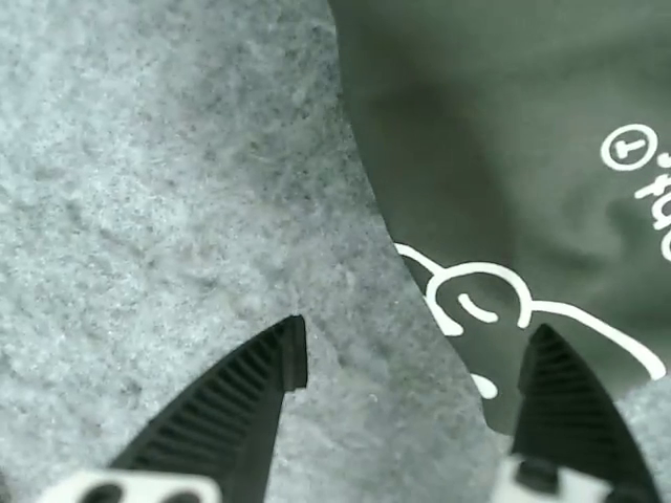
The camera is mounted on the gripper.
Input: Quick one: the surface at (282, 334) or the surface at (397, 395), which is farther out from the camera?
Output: surface at (397, 395)
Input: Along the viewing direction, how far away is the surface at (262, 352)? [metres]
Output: 0.111
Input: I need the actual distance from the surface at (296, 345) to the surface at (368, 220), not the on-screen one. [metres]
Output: 0.053
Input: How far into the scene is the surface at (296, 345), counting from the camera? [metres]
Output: 0.119
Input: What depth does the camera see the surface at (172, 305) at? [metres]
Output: 0.166
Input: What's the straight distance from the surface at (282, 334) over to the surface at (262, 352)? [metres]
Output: 0.008
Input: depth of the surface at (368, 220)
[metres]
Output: 0.153
